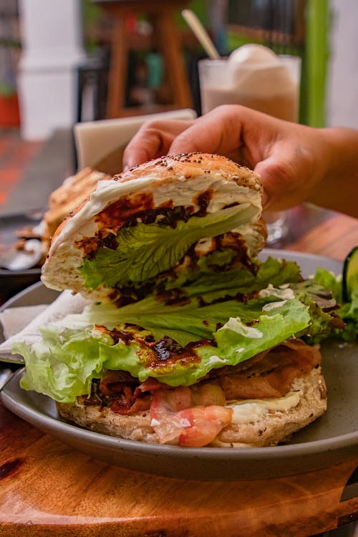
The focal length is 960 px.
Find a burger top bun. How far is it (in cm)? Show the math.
Location: (155, 213)
Edges: (44, 266), (258, 178)
Size in pixels = √((258 − 44)² + (266 − 178)²) = 231 px
Real size ≈ 10.0 cm
Distance = focal length × real size / size in pixels = 960 × 10.0 / 231 = 41.6 cm
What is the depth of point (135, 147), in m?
0.512
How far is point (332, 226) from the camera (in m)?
0.682
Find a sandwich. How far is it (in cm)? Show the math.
Location: (182, 313)
Edges: (90, 196), (279, 442)
Size in pixels = √((279 − 90)² + (442 − 196)²) = 310 px
Real size ≈ 13.3 cm
Distance = focal length × real size / size in pixels = 960 × 13.3 / 310 = 41.2 cm
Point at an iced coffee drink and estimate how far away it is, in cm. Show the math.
Location: (253, 81)
Edges: (200, 76), (298, 86)
Size in pixels = √((298 − 200)² + (86 − 76)²) = 99 px
Real size ≈ 7.7 cm
Distance = focal length × real size / size in pixels = 960 × 7.7 / 99 = 74.7 cm
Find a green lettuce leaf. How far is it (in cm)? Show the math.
Location: (101, 352)
Edges: (26, 369), (307, 324)
Size in pixels = √((307 − 26)² + (369 − 324)²) = 285 px
Real size ≈ 12.0 cm
Distance = focal length × real size / size in pixels = 960 × 12.0 / 285 = 40.4 cm
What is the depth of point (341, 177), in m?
0.574
